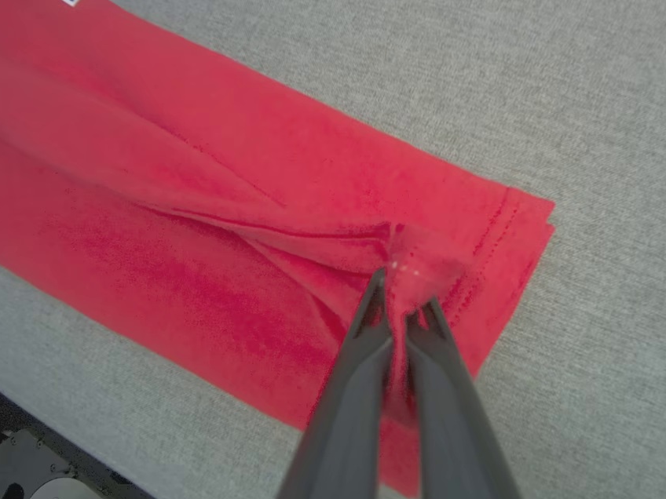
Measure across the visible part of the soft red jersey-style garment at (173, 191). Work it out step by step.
Physical size ≈ 13.4 cm
Edge pixels: (111, 328), (233, 61)
Size in the image = √((233 − 111)² + (328 − 61)²) = 294 px
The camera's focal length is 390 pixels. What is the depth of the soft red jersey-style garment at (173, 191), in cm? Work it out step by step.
Depth = focal length × physical size ÷ size in the image = 390 × 13.4 ÷ 294 = 17.8 cm
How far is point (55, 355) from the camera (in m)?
0.182
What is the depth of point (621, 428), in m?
0.138
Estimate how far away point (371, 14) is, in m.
0.177
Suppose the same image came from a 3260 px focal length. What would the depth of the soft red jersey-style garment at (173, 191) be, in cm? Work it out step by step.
Depth = focal length × physical size ÷ size in the image = 3260 × 13.4 ÷ 294 = 148.6 cm
